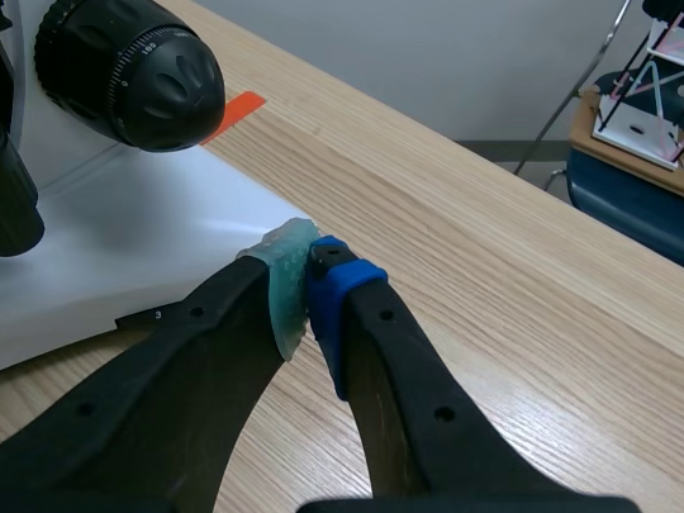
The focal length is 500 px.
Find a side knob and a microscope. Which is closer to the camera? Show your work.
Side knob: pixel (131, 65), depth ≈ 17.0 cm
Microscope: pixel (131, 217), depth ≈ 23.4 cm
Depths: 17.0 < 23.4
Closer to the camera: side knob
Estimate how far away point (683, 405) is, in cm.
28.4
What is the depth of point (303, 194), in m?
0.341
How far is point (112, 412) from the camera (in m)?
0.065
